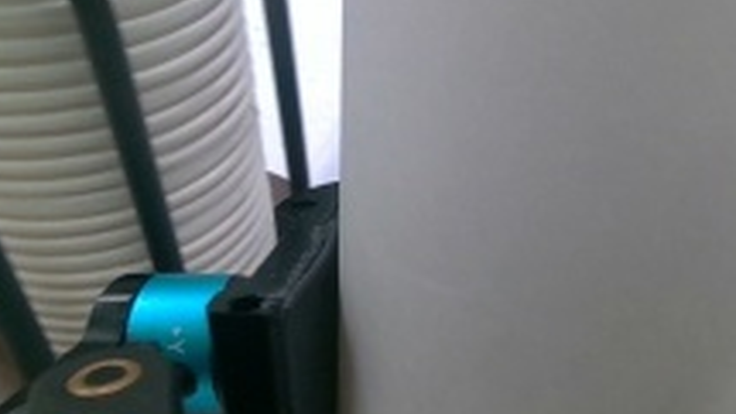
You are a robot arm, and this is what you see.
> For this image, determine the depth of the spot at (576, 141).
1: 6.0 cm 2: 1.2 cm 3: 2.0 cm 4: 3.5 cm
1
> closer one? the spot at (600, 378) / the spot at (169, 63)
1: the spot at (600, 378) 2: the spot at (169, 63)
1
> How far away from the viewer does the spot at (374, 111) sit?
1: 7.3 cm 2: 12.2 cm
1
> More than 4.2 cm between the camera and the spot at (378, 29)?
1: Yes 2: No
1
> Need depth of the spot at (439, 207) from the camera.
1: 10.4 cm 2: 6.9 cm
2
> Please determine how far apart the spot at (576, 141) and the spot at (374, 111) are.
2.2 cm
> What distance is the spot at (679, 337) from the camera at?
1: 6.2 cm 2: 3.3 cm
1
